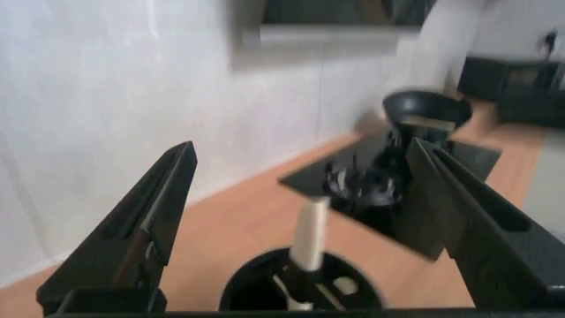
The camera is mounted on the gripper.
Along the camera's viewing axis, the dark pan at [427, 108] is 1037 millimetres out.
The z-distance from the camera to pixel [340, 140] is 1037 millimetres.
The camera sees pixel [418, 30] at a depth of 1014 millimetres.
In the depth comparison of pixel [312, 70] and pixel [370, 113], the closer one is pixel [312, 70].
Straight-line distance, the dark pan at [427, 108] to pixel [418, 30]: 276 millimetres.
Between pixel [29, 55] and pixel [561, 41], the one closer to the camera is pixel [29, 55].
Pixel [154, 24] appears at a camera distance of 522 millimetres.
